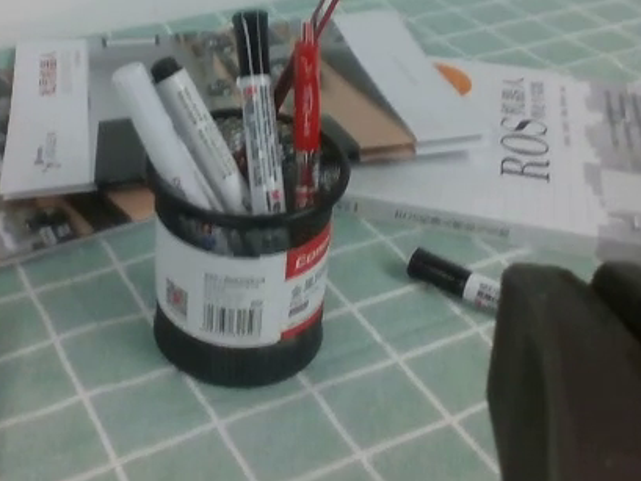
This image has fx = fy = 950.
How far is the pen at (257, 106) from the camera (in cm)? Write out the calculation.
True size ≈ 8.9 cm
Edges: (248, 11), (268, 212)
Size in pixels = √((268 − 248)² + (212 − 11)²) = 202 px
Distance = focal length × true size ÷ size in pixels = 950 × 8.9 ÷ 202 = 41.9 cm
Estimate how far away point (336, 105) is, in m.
0.602
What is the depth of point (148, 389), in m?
0.450
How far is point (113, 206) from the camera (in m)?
0.547
